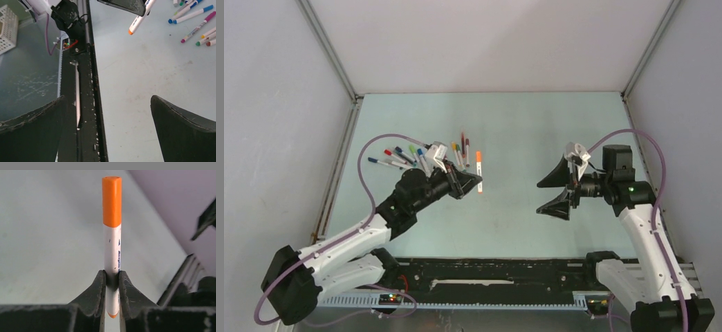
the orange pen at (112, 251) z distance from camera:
126 mm
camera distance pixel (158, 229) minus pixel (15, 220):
325 mm
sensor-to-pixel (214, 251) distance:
686 mm
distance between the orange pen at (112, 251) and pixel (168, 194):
668 mm
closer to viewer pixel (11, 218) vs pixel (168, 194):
pixel (11, 218)
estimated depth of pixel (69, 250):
394 mm
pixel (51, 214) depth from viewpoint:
409 mm
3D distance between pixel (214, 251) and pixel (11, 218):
702 mm
